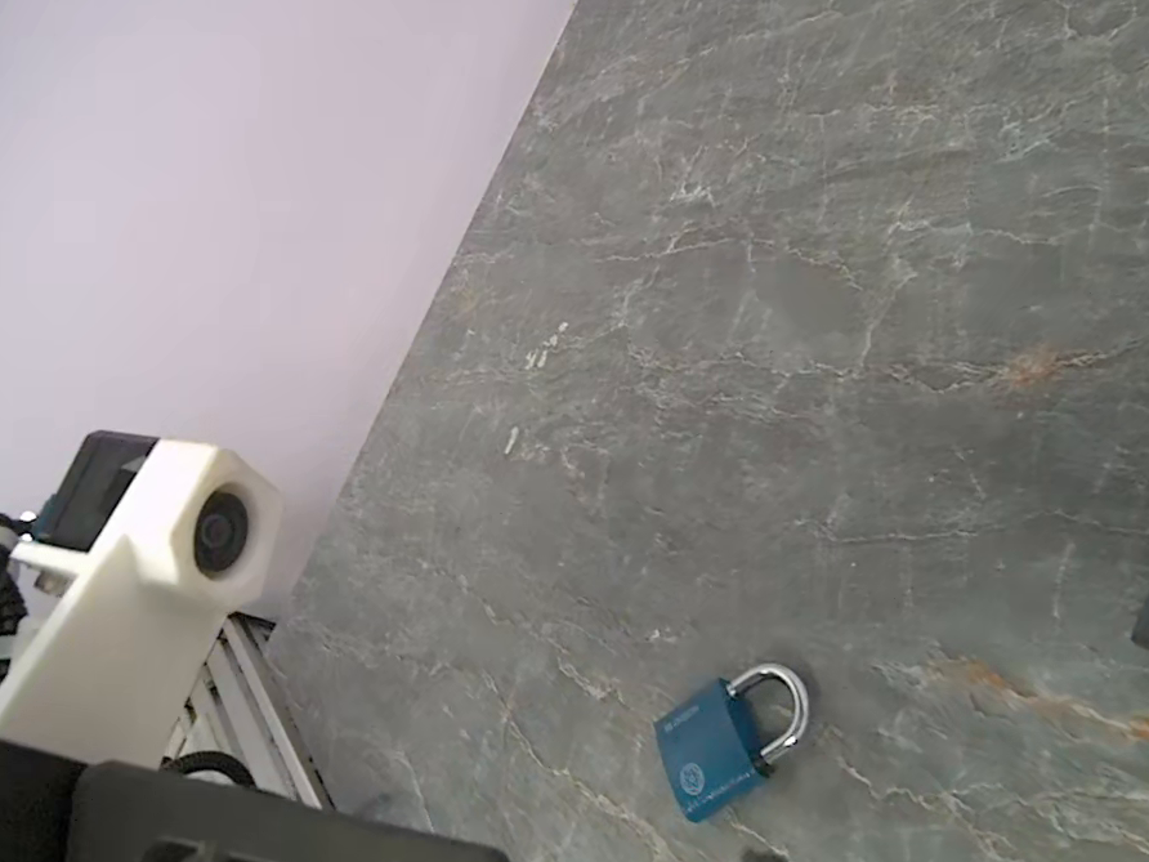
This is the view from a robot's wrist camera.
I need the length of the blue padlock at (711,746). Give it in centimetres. about 6 centimetres
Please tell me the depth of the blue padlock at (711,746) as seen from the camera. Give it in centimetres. about 32 centimetres
